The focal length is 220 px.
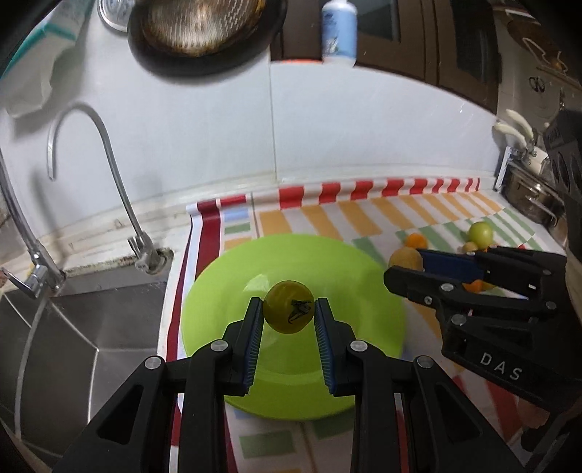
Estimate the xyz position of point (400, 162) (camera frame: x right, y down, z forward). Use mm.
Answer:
(234, -178, 401)

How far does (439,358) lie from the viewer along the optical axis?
165 mm

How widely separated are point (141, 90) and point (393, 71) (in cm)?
47.8

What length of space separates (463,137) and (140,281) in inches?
29.36

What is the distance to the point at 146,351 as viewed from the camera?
20.3 cm

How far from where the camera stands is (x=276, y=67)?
0.826 ft

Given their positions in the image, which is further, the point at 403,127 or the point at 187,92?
the point at 403,127

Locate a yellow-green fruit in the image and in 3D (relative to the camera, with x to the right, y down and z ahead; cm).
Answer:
(289, 307), at (0.0, 3.0, 11.1)

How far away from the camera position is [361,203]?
15.55 inches

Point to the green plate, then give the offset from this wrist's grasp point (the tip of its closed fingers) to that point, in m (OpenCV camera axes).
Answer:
[225, 290], offset (-0.068, 0.012, 0.104)

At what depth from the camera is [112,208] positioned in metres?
0.319

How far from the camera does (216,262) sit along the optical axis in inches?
10.07

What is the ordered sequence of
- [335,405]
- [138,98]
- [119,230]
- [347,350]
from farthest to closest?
[119,230] > [138,98] > [335,405] > [347,350]

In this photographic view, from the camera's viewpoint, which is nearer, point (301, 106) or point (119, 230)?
point (301, 106)

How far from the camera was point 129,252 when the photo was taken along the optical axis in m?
0.321

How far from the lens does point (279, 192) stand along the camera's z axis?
0.360 m

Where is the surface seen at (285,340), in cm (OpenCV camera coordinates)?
(-0.3, 8.6, 19.6)

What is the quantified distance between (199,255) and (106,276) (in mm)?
193

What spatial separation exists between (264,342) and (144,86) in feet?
1.250
